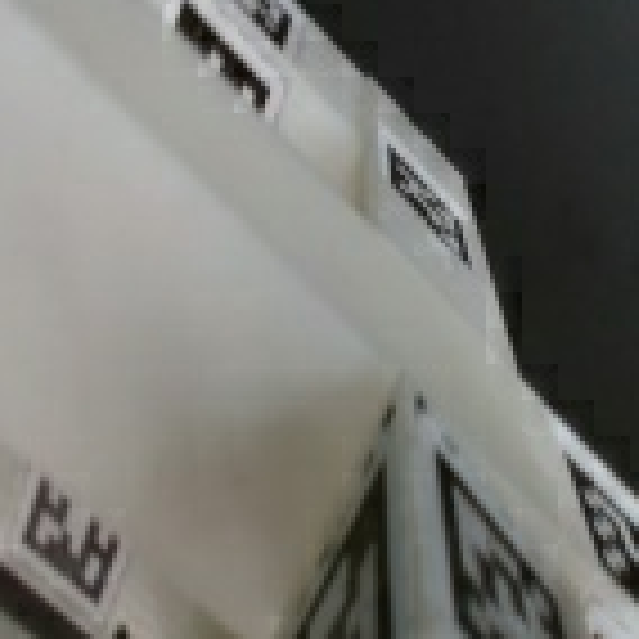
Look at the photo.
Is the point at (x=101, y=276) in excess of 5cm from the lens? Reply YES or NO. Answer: YES
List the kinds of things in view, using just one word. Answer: Tags
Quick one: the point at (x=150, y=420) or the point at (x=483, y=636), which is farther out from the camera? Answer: The point at (x=150, y=420)
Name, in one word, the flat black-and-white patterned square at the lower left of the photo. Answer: Tag
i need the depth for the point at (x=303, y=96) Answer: About 15.2cm
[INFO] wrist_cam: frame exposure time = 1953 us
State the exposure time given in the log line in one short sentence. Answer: The exposure time is 1953 us.
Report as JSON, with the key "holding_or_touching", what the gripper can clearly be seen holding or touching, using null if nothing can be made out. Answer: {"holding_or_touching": null}
